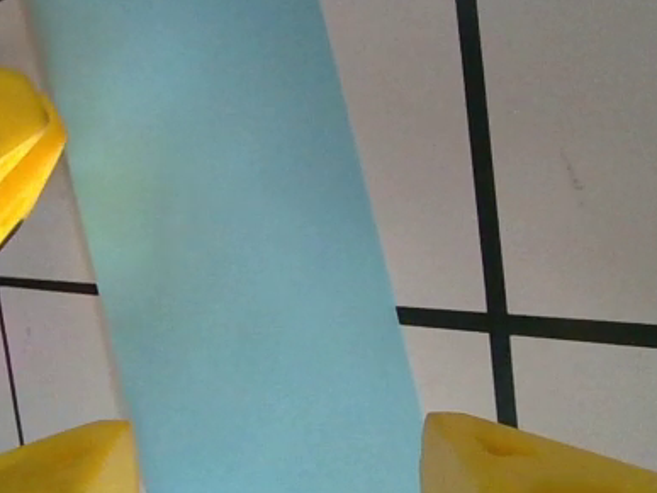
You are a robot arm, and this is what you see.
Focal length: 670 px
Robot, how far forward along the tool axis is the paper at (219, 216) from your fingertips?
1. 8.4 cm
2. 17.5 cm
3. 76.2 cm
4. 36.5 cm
1
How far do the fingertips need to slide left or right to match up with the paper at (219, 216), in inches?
Left: 0.5 in
